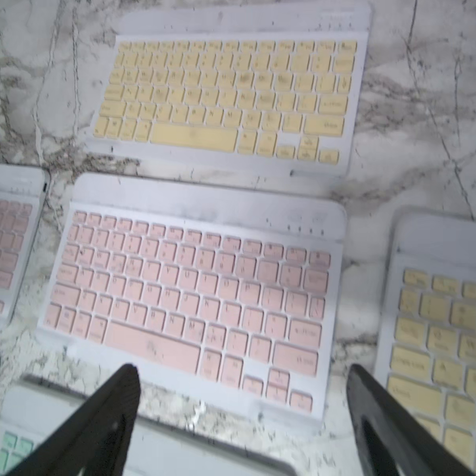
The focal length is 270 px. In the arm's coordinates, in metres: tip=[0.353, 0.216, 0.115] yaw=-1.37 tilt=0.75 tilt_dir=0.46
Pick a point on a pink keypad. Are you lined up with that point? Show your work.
Pink keypad: pixel (198, 300)
Going straight down, the gripper lands at: (278, 343)
Gap right in the picture: about -0.064 m
Gap up in the picture: about 0.028 m
Picture right, in the arm's axes = (cos(yaw), sin(yaw)) = (cos(-1.37), sin(-1.37)) = (0.199, -0.980)
Picture up, in the arm's axes = (-sin(yaw), cos(yaw)) = (0.980, 0.199)
Move = gap right * picture right + gap up * picture up = -0.064 * (0.199, -0.980) + 0.028 * (0.980, 0.199) = (0.015, 0.068) m
Goal = tip + move = (0.353, 0.216) + (0.015, 0.068) = (0.368, 0.284) m
Length of the move = sqrt(0.015^2 + 0.068^2) = 0.070 m
Lined up (within 0.02 m)? 0.070 >= 0.02, so no
